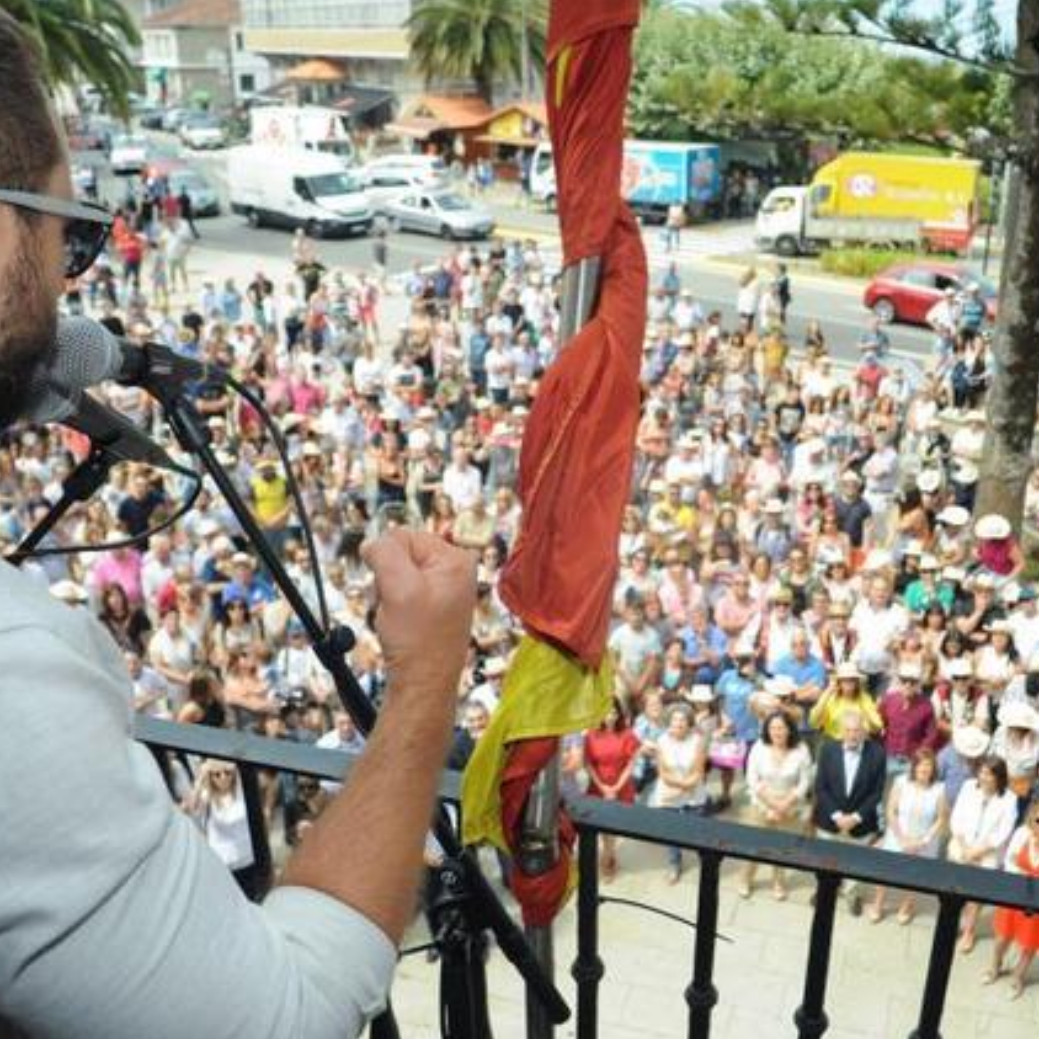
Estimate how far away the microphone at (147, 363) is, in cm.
152.1
